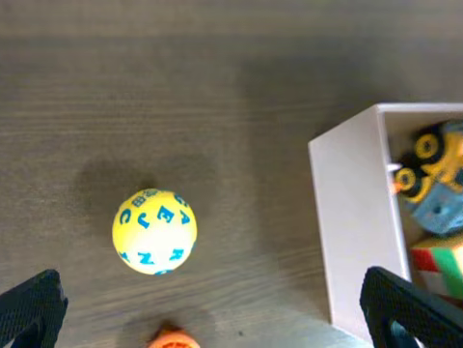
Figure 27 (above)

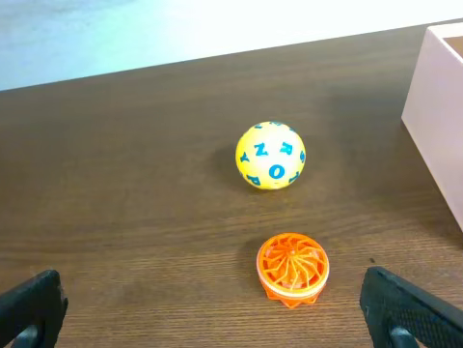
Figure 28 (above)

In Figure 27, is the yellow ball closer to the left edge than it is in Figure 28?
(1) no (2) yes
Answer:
(2)
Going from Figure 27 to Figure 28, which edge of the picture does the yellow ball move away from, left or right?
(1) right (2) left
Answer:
(2)
